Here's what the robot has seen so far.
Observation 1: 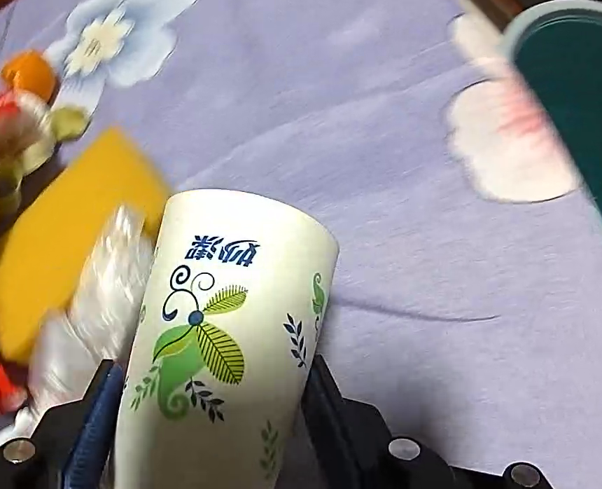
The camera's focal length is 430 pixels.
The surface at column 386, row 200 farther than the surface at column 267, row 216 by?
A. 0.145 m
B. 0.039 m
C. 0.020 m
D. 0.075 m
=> D.
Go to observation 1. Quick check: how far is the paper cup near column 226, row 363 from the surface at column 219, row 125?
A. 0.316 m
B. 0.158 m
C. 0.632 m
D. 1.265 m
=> B.
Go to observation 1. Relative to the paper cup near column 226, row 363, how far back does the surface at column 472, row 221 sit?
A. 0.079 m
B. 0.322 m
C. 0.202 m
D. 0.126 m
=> A.
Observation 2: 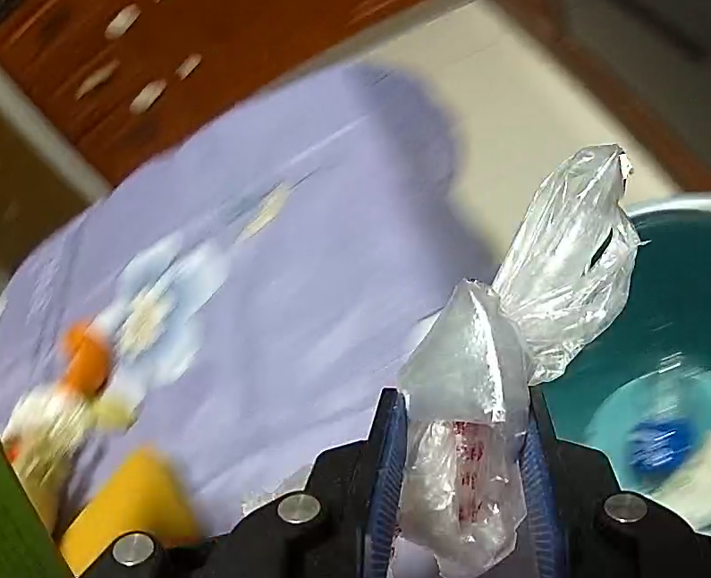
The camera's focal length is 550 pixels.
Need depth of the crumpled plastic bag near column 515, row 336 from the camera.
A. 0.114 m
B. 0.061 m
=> A.
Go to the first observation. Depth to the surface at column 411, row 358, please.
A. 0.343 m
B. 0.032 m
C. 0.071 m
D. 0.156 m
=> D.
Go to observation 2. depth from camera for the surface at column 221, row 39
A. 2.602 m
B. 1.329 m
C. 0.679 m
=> B.
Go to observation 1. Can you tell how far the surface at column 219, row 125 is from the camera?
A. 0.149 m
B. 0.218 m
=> B.
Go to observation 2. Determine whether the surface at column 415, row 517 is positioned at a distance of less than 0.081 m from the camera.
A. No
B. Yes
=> A.
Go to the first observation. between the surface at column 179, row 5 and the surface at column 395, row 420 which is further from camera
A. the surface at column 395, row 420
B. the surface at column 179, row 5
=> B.
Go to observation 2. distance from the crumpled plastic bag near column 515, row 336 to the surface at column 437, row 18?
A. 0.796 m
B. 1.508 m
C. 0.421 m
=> B.
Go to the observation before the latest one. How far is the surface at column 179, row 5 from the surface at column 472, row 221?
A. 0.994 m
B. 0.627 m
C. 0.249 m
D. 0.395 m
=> C.
